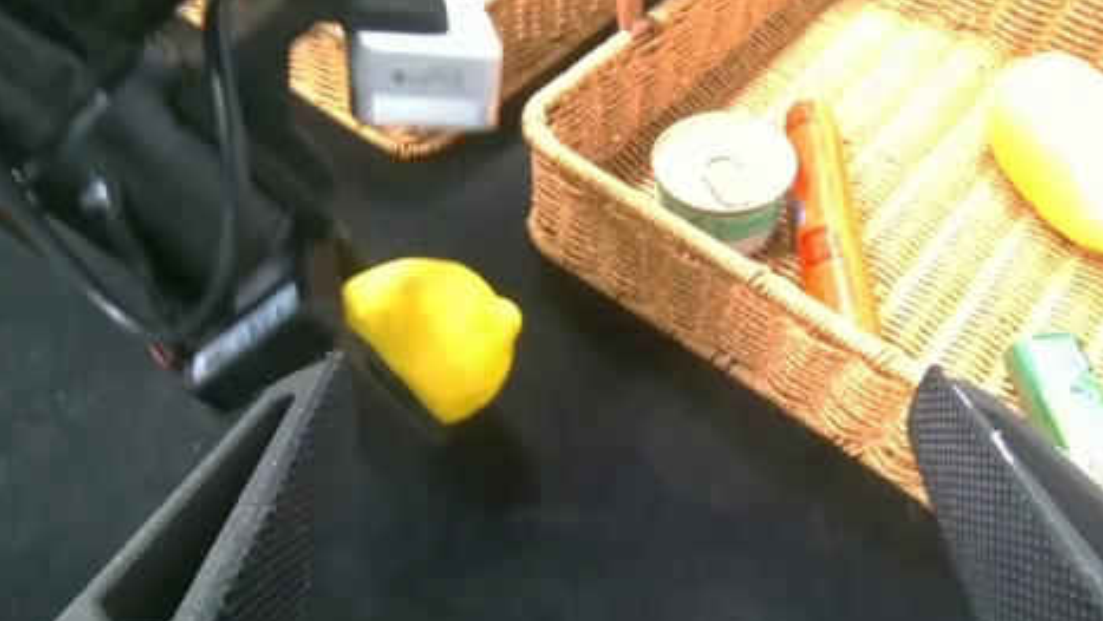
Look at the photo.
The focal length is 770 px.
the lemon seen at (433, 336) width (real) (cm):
6.5
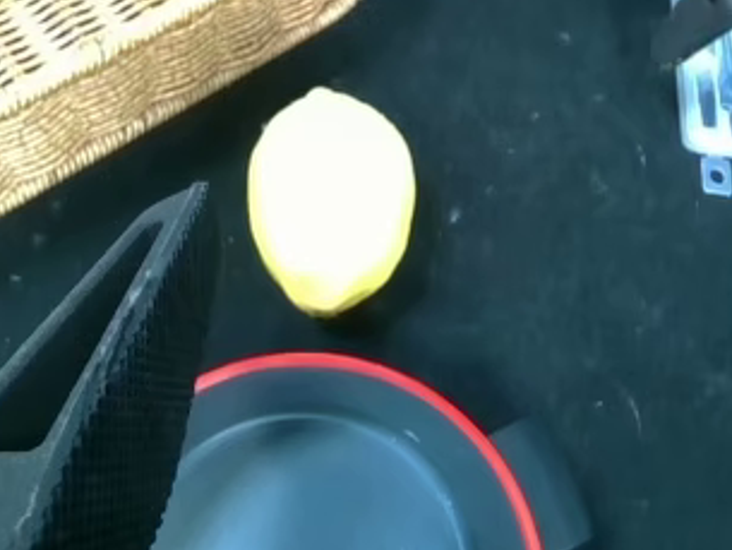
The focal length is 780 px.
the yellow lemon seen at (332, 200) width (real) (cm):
6.7
